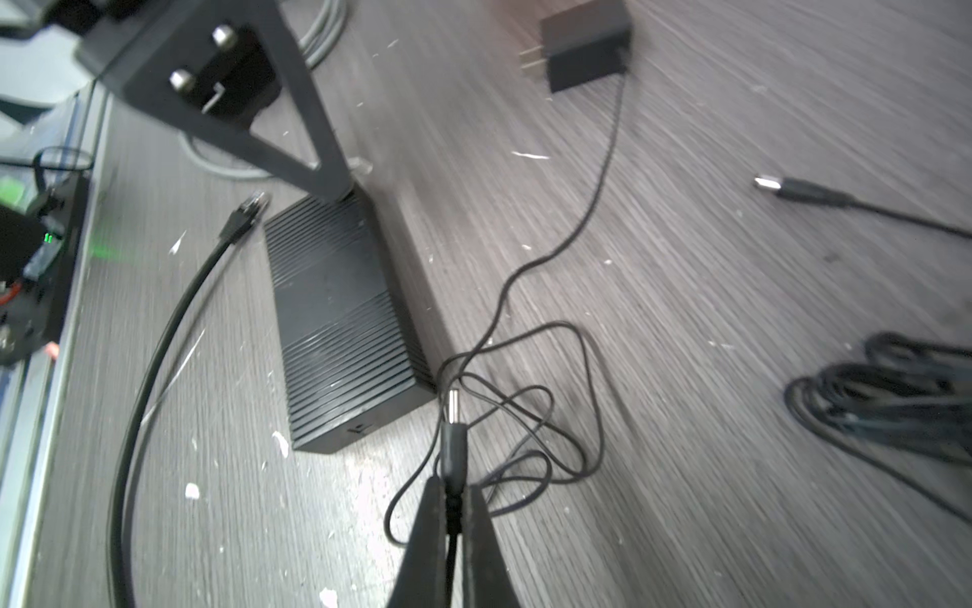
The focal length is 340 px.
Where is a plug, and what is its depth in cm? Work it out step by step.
Position in the image: (582, 51)
Opposite edges: (521, 61), (631, 29)
Span in the image = √((631 - 521)² + (61 - 29)²) = 115 px
True span ≈ 7.5 cm
Depth = focal length · true span / span in the image = 340 · 7.5 / 115 = 22.2 cm
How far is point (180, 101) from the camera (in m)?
0.128
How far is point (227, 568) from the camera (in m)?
0.173
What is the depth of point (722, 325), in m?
0.149
